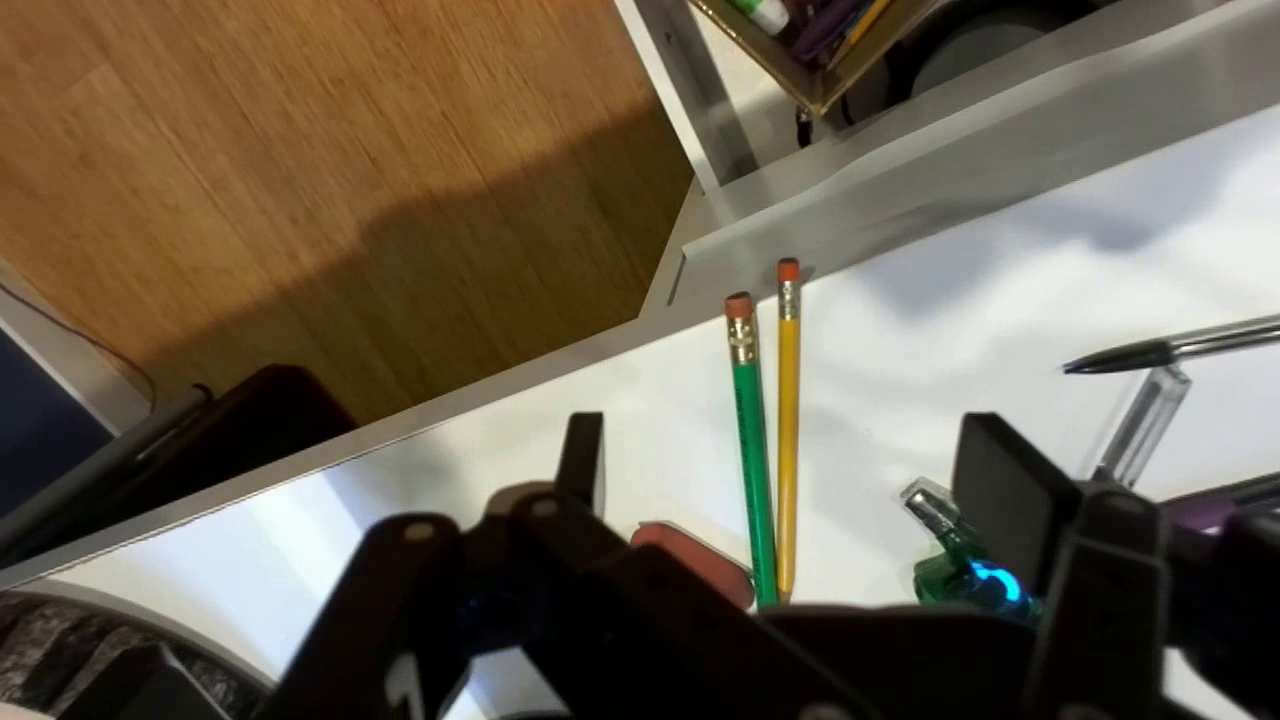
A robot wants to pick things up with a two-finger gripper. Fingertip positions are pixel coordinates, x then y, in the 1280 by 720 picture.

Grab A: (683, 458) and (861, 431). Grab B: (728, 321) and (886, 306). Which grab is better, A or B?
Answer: A

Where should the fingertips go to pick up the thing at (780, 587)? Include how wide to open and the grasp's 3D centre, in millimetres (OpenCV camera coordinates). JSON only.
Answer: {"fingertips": [[713, 442], [825, 446]], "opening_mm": 44, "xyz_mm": [49, 32, 289]}

